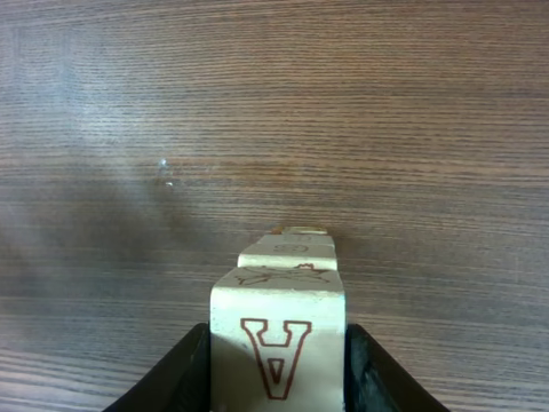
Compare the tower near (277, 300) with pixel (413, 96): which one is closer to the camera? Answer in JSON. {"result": "tower near (277, 300)"}
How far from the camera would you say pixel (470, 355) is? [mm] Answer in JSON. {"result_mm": 223}
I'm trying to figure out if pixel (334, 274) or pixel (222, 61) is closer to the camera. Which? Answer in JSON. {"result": "pixel (334, 274)"}
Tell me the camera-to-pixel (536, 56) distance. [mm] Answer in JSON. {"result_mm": 213}
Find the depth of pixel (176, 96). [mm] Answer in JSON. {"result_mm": 238}
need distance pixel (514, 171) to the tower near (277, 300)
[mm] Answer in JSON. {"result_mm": 198}
